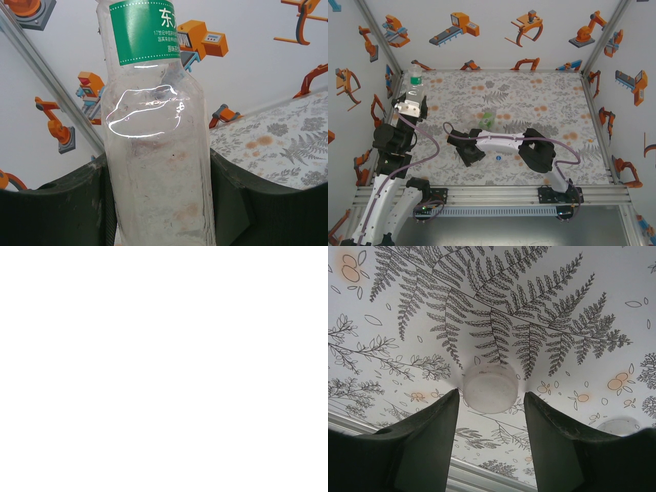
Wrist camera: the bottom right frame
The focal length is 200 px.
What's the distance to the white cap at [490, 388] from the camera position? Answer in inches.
5.5 in
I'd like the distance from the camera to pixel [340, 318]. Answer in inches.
4.9 in
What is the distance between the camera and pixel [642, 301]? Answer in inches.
4.4 in
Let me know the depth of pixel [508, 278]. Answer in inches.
4.2 in
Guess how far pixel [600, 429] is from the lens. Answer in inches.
6.9 in
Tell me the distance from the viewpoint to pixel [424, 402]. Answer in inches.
6.5 in
